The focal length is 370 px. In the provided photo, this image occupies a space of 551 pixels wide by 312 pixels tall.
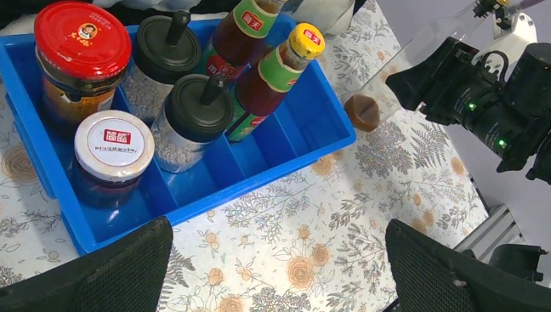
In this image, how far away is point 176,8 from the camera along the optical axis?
1.569 feet

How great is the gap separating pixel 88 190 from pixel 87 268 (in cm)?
26.9

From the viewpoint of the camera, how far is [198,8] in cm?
50.3

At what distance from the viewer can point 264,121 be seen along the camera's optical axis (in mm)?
474

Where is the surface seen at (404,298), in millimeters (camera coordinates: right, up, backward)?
(45, -50, -122)

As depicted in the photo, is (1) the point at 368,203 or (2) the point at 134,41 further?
(1) the point at 368,203

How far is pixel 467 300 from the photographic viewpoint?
0.080 metres

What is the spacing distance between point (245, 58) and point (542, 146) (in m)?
0.331

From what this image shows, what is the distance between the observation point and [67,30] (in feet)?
0.908

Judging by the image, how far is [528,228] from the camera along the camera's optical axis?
0.770m

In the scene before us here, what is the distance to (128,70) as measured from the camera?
14.58 inches

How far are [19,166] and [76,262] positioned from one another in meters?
0.320

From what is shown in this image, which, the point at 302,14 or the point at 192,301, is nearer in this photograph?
the point at 192,301

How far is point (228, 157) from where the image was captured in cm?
41.1

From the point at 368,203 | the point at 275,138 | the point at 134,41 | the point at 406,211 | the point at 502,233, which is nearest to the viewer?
the point at 134,41

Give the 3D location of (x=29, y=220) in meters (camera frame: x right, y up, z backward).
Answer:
(-0.228, -0.060, -0.339)

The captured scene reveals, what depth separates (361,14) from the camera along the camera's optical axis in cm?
77.1

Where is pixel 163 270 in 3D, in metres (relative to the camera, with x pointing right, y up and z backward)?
(-0.042, -0.043, -0.136)

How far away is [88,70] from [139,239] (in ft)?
0.689

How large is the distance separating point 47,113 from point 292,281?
0.325 m

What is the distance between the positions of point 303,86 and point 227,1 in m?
0.152

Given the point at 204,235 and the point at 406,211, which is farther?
the point at 406,211

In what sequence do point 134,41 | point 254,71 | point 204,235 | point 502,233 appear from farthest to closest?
point 502,233 > point 204,235 > point 254,71 > point 134,41
